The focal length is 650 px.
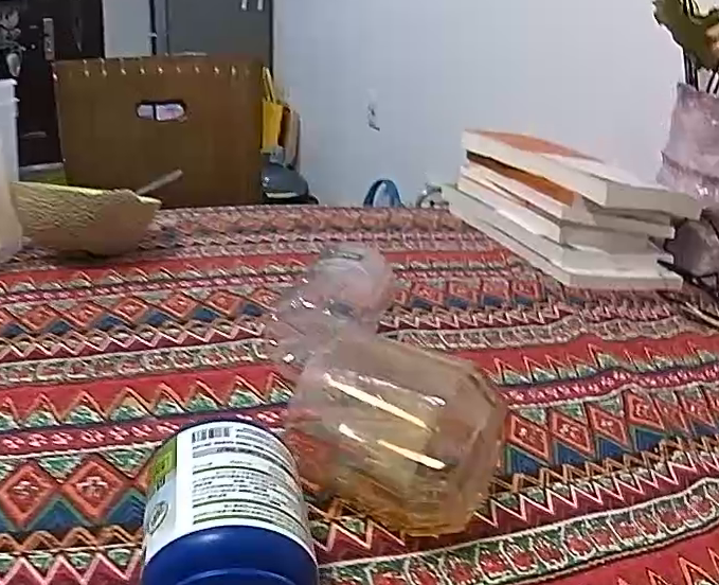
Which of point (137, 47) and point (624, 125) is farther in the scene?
point (137, 47)

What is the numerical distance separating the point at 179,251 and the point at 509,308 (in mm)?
309

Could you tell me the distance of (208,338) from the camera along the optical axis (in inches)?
17.56

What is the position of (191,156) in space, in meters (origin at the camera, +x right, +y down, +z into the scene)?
(-0.305, -0.266, 1.200)

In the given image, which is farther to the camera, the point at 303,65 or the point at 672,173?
the point at 303,65

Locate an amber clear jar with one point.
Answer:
(390, 427)

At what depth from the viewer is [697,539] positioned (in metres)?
0.313

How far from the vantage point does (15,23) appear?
3942 millimetres

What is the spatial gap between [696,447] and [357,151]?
1.937m

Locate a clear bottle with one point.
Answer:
[338, 289]

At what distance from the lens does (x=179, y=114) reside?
1186 mm

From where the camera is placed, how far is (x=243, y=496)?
0.203 m

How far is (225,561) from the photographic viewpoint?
0.183m

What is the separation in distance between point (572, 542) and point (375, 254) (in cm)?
24.2

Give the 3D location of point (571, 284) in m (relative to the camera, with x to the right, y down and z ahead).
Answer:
(0.218, -0.017, 0.648)

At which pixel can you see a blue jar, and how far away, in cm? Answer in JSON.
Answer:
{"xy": [227, 553], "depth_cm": 18.4}

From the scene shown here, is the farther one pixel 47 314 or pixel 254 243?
pixel 254 243

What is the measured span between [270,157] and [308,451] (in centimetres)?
268.5

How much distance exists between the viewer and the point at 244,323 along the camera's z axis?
0.475 metres

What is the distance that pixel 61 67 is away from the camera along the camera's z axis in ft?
3.586
